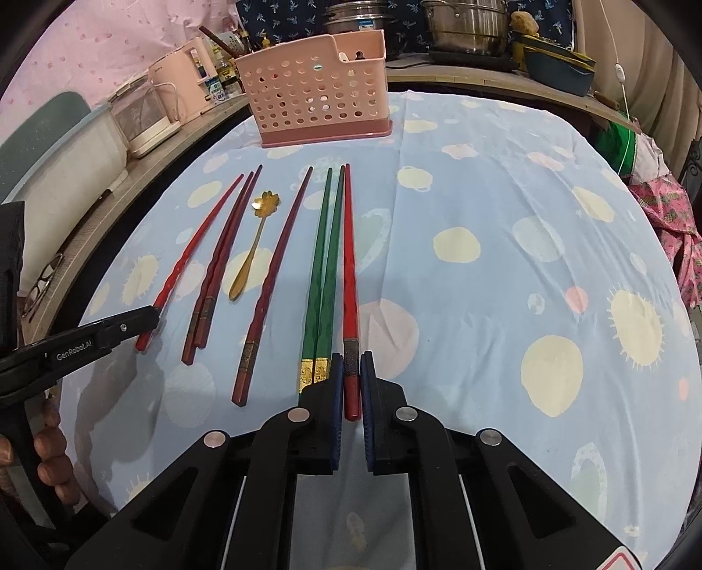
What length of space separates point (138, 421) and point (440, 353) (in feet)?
0.70

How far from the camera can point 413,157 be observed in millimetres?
252

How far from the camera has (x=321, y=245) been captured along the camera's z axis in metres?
0.20

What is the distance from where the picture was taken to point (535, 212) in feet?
0.60

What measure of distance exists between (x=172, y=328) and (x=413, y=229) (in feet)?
0.66

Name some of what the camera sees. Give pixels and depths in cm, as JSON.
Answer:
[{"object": "pink caddy", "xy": [320, 101], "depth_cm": 26.9}]

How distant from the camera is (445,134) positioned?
0.28 metres

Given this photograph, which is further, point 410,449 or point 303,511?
point 303,511

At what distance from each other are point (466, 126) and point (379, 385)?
0.36 metres

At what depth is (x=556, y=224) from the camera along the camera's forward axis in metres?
0.17

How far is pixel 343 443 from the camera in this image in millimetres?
120

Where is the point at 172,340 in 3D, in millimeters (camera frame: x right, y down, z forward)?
(-139, 35, 173)

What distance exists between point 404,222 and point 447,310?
8.0 cm

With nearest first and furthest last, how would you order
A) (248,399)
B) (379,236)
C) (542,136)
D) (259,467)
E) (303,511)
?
(259,467) < (303,511) < (248,399) < (379,236) < (542,136)

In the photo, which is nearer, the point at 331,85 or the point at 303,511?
the point at 303,511

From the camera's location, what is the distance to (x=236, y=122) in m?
0.51

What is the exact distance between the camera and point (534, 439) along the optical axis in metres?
0.10

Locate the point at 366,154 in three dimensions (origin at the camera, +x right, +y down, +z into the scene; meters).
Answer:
(0.015, -0.153, 0.269)
